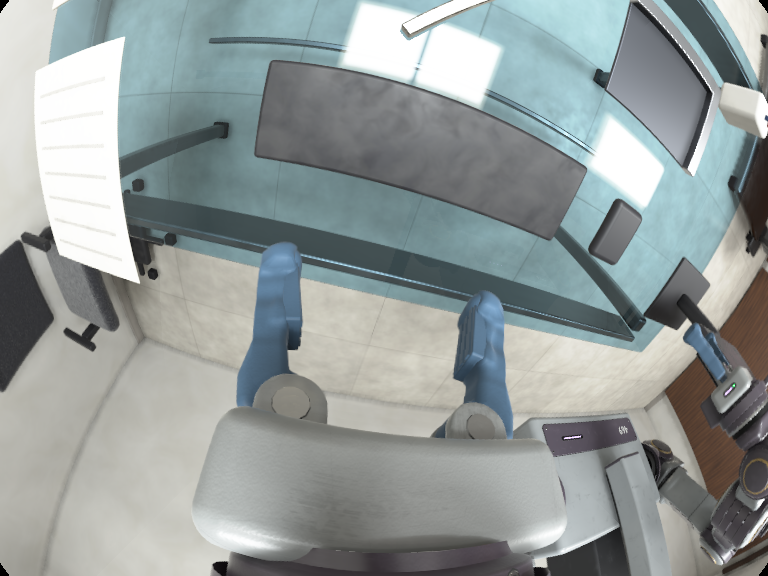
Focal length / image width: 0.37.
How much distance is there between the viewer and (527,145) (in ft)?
0.969

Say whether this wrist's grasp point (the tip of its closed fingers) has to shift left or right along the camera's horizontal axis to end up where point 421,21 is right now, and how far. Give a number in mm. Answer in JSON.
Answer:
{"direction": "right", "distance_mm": 40}

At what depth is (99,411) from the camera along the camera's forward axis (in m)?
1.131

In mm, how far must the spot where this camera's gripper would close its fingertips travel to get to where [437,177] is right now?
255

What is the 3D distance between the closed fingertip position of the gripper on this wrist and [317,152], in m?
0.262

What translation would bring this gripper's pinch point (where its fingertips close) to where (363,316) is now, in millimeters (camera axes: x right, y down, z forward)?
(-111, 154, 1396)

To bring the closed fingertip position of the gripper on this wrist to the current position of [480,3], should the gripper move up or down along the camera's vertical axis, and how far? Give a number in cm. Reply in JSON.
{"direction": "up", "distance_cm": 31.5}

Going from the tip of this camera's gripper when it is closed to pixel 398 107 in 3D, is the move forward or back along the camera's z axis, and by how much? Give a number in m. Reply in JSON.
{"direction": "forward", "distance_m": 0.156}

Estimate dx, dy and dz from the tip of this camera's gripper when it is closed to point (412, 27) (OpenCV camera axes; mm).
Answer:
(30, -280, 92)

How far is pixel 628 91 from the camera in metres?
0.219

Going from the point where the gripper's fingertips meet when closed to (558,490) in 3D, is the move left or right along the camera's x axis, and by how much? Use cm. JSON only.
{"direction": "right", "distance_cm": 3.6}

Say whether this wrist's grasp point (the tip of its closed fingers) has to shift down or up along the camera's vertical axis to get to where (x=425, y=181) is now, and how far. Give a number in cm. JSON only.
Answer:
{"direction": "up", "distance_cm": 13.1}

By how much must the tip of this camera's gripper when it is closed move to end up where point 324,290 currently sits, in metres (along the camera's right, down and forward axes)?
(-0.301, 0.013, 1.294)

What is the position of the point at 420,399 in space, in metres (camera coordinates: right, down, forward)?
(0.276, 0.845, 2.034)

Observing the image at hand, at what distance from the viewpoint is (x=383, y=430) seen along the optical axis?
1850 mm

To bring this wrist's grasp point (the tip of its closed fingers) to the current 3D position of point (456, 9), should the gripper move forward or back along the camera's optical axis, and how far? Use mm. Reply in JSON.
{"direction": "forward", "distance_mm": 74}

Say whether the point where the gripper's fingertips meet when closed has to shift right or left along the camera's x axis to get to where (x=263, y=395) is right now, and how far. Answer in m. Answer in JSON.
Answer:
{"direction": "left", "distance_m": 0.029}

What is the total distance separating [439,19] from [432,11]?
12mm

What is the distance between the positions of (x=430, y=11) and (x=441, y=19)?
1.5cm

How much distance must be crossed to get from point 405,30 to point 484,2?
10.2cm
